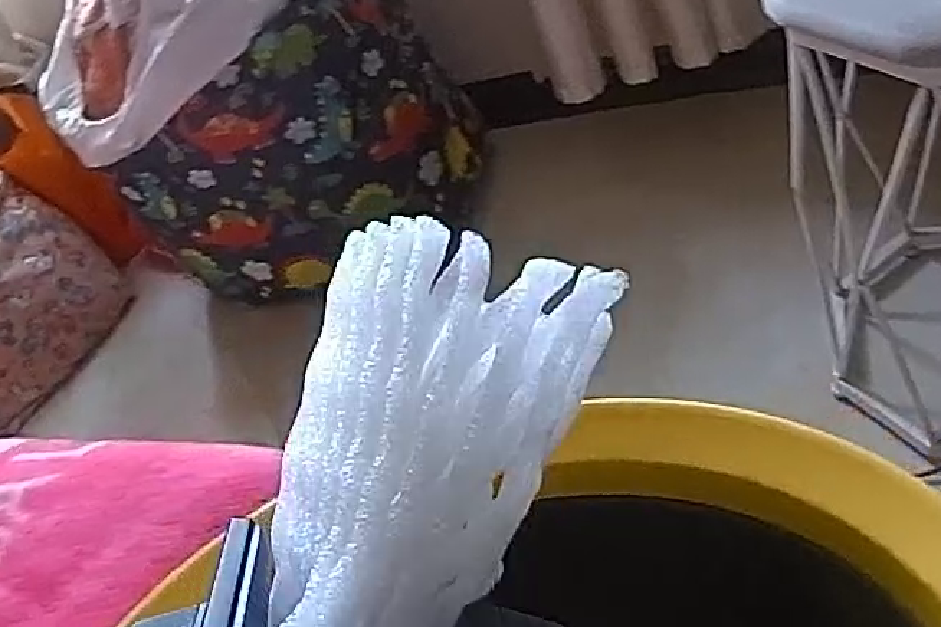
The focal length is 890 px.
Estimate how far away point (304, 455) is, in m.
0.116
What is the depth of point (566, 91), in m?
1.219
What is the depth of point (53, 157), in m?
1.626
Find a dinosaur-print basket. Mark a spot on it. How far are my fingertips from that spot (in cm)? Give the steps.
Where the fingertips would meet: at (356, 576), depth ≈ 12.9 cm
Dinosaur-print basket: at (334, 124), depth ≈ 114.5 cm
Forward = object depth - fingertip depth = 114.5 - 12.9 = 101.6 cm
Right of the fingertips ≈ -2.0 cm
Down from the fingertips ≈ -31.1 cm
Straight-line distance = sqrt(forward^2 + right^2 + down^2) = sqrt(101.6^2 + (-2.0)^2 + (-31.1)^2) = 106.3 cm
